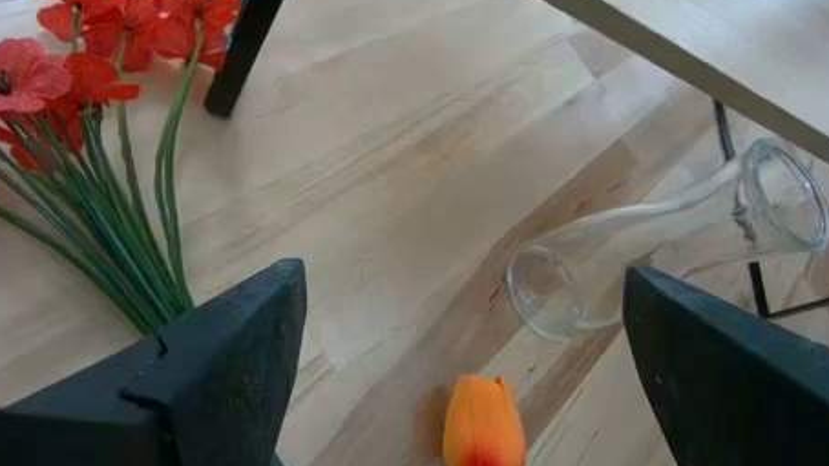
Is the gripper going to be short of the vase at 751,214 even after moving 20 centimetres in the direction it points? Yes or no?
no

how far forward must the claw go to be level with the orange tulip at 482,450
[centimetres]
9.8 centimetres

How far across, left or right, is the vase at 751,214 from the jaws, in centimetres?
12.2 centimetres to the right

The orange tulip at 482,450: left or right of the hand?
right

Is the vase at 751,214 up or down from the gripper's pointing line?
down

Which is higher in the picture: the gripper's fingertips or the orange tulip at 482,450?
the gripper's fingertips

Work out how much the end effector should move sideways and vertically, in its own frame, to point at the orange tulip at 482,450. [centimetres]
1.5 centimetres to the right and 13.0 centimetres down

